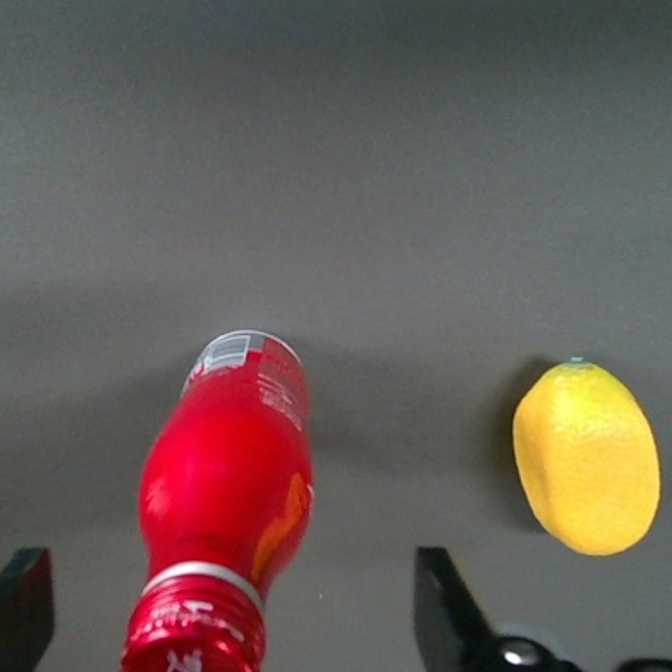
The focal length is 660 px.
<question>Please estimate the real-world length of the yellow lemon, taking its longest visible dimension. (Unit: m)</question>
<answer>Roughly 0.080 m at its longest.</answer>
<question>Not the length, the width: how wide is the yellow lemon (m)?</question>
<answer>Approximately 0.056 m.</answer>
<question>How far off is the bottle from whoever took this picture (m)?</question>
<answer>It's about 0.156 m away.</answer>
